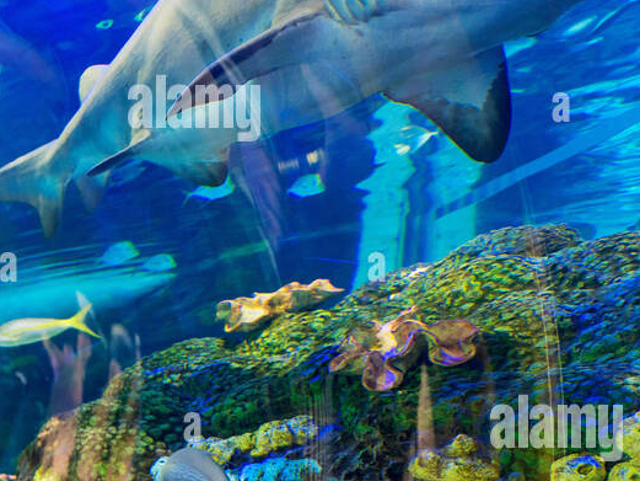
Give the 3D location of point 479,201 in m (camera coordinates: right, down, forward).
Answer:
(3.54, -0.98, 18.10)

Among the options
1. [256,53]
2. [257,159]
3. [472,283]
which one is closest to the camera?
[256,53]

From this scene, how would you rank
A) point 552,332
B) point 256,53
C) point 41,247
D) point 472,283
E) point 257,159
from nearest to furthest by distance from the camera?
point 256,53 < point 552,332 < point 472,283 < point 257,159 < point 41,247

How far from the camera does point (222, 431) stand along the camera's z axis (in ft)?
17.8

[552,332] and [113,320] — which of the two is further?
[113,320]

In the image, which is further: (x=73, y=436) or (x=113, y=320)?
(x=113, y=320)

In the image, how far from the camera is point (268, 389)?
18.3 feet

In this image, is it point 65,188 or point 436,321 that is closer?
point 436,321

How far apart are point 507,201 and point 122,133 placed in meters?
14.5

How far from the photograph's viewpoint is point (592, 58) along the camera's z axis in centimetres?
1376

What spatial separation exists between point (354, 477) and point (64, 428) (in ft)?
9.12

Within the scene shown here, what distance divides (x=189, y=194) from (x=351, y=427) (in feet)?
20.6

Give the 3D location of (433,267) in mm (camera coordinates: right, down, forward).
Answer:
(960, 216, 7036)

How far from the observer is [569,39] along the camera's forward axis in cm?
1271

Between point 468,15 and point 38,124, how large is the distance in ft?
21.0

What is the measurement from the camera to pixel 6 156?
30.2 feet

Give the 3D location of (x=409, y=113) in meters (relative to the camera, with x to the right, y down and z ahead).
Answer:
(1.33, -2.02, 11.95)

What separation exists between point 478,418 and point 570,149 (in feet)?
48.5

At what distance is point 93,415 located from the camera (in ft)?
19.5

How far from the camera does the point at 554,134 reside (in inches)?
656

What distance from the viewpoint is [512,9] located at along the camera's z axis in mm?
4191

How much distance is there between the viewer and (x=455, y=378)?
484 centimetres

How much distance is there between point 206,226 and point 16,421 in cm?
380
